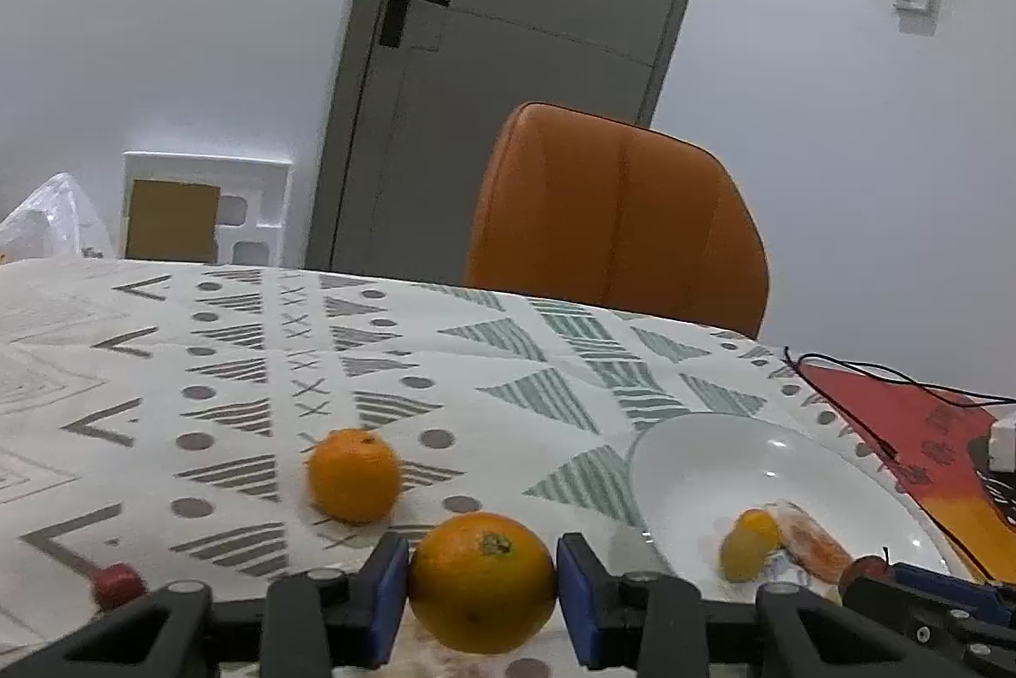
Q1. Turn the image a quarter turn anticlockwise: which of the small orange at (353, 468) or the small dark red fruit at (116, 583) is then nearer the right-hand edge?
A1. the small dark red fruit

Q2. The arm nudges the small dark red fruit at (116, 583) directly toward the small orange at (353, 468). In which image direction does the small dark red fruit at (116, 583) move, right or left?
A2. right

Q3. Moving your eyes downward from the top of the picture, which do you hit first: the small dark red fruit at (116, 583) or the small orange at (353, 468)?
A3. the small orange

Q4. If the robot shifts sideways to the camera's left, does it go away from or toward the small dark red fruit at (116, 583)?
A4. toward

